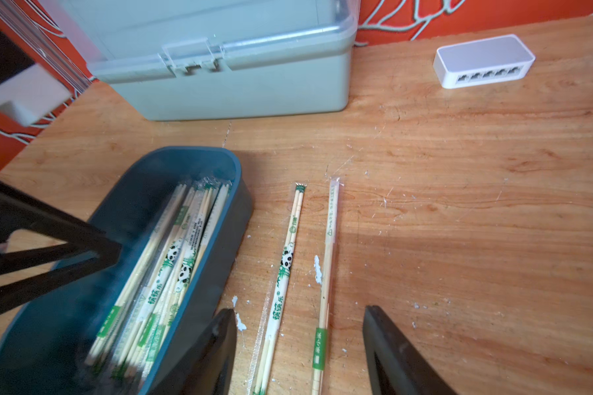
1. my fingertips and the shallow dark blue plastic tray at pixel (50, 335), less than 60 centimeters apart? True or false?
true
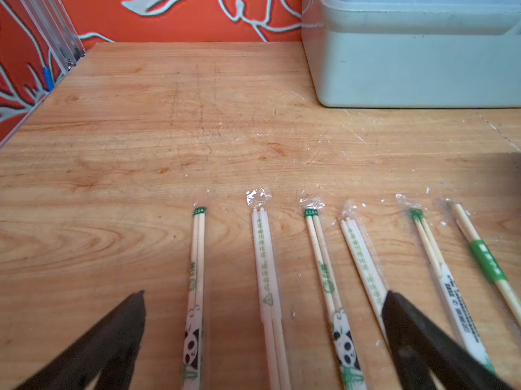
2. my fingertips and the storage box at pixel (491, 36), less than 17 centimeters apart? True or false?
false
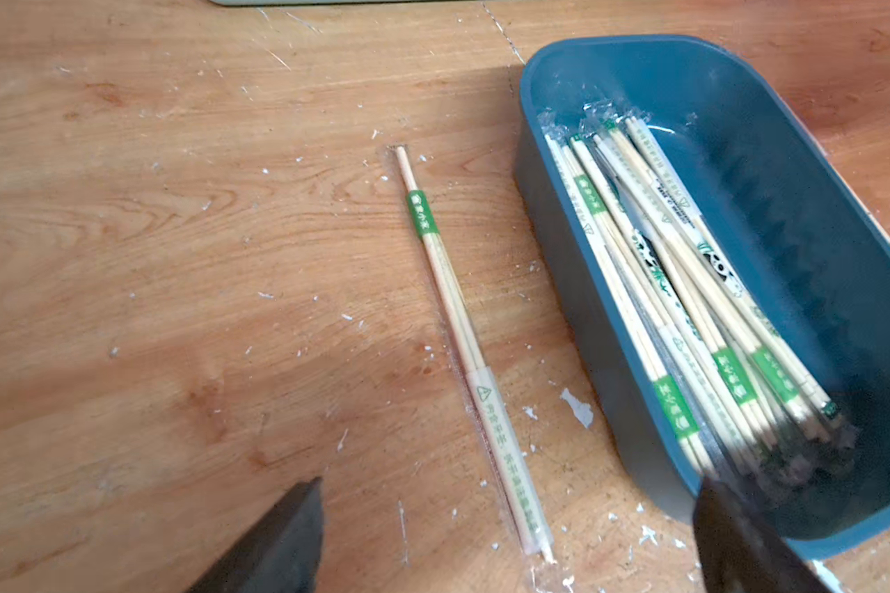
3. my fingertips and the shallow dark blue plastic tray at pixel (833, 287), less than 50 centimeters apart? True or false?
true
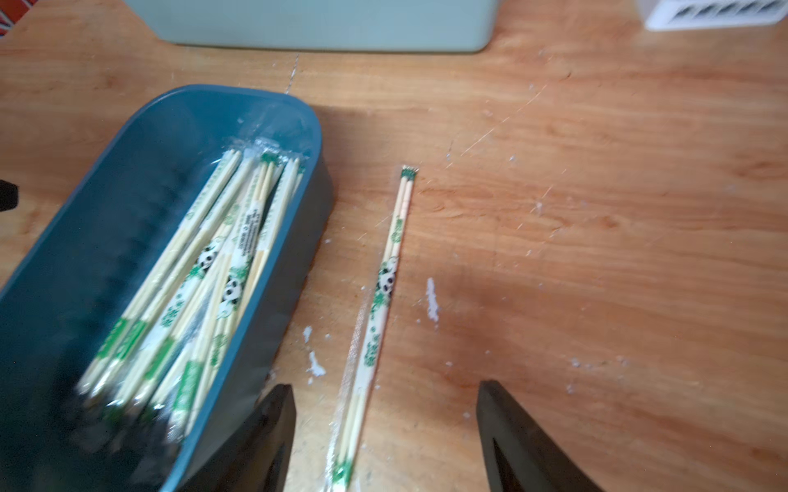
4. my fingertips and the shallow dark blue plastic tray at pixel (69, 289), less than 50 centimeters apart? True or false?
true
